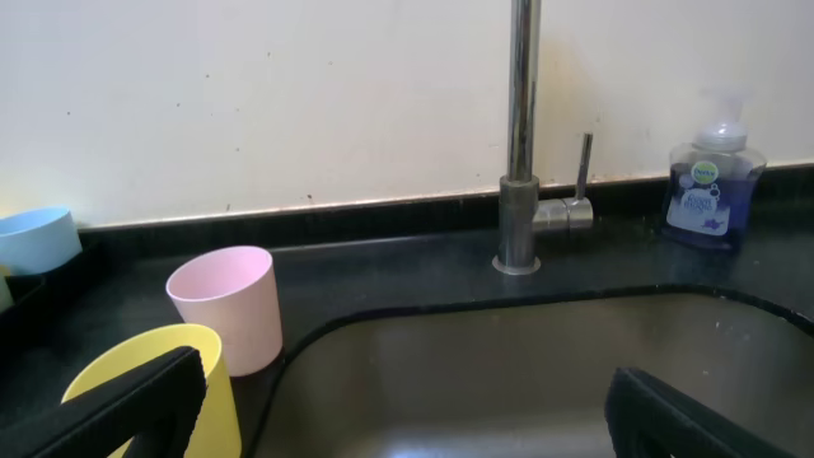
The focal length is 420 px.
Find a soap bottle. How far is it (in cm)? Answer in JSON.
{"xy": [716, 167], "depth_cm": 40.6}
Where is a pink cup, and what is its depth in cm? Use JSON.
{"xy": [227, 309], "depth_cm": 29.3}
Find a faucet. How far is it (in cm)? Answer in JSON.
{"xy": [529, 216], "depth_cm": 39.5}
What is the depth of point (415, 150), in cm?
48.0
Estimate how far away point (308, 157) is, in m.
0.482
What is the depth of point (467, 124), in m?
0.468
